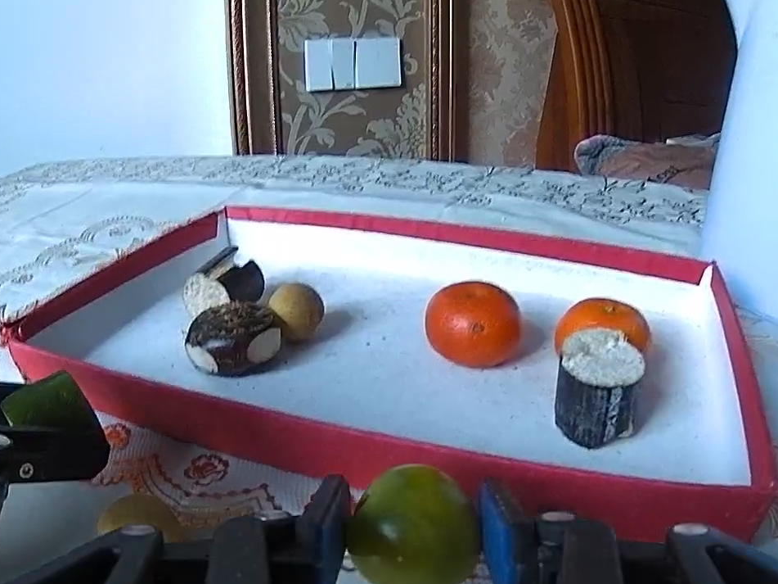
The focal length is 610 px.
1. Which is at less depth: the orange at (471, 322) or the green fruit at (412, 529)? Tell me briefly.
The green fruit sits closer.
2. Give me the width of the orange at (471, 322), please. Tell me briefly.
It's about 1.7 inches across.
